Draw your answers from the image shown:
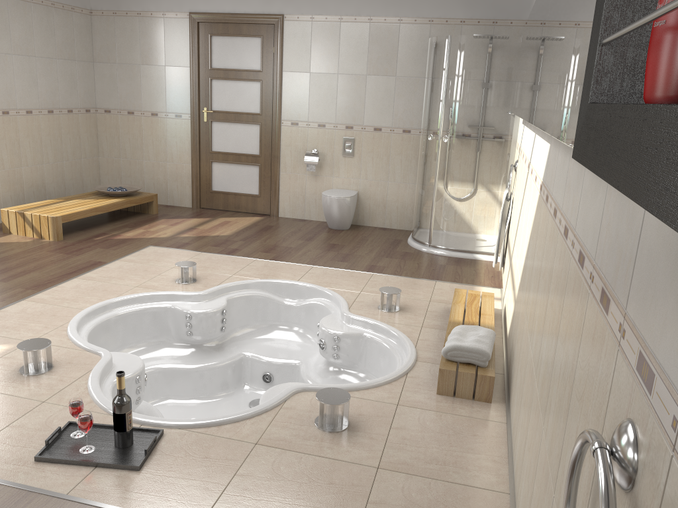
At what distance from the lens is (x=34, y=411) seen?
2.51 metres

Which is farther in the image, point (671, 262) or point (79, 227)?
point (79, 227)

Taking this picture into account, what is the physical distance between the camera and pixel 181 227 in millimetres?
5899

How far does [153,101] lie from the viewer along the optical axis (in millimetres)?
6650

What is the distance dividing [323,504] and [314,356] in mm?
2049

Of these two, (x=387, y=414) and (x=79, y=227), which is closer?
(x=387, y=414)

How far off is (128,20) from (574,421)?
262 inches

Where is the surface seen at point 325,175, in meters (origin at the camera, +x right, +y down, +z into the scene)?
(-0.15, -0.85, 6.37)

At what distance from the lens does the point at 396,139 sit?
6086 mm

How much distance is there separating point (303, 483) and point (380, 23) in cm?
489

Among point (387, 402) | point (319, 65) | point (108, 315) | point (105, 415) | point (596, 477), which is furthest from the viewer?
point (319, 65)

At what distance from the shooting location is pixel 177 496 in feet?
6.69

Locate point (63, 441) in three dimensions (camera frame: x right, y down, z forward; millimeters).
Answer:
(-1076, 734, 2297)

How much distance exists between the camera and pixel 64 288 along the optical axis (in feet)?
13.1

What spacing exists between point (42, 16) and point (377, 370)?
5019mm

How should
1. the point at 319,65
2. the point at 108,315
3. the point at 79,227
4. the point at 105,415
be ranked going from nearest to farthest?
the point at 105,415 < the point at 108,315 < the point at 79,227 < the point at 319,65

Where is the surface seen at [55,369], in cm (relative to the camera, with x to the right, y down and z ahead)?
(-139, 57, 288)

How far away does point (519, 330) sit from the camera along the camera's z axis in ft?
8.95

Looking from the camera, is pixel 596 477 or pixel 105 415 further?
pixel 105 415

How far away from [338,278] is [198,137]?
303 cm

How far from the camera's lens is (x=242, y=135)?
21.4ft

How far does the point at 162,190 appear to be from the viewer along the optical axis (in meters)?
6.90

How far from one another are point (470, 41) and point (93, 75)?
4339 mm
